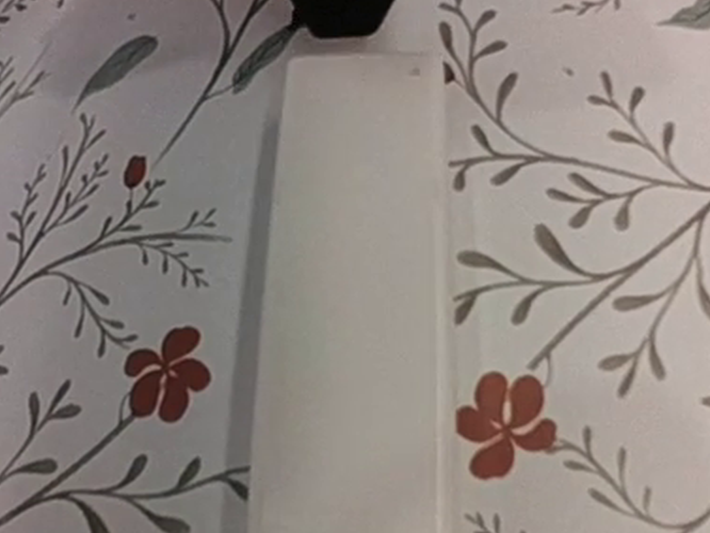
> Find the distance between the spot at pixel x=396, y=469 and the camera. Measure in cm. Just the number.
8.2
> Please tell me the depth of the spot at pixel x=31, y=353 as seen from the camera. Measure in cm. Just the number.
12.1
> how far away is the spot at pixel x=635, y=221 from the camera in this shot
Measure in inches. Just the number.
4.8
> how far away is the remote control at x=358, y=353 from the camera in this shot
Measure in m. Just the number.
0.089
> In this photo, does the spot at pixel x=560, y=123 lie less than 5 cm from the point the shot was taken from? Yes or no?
no
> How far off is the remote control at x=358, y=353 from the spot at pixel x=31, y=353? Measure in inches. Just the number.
3.0
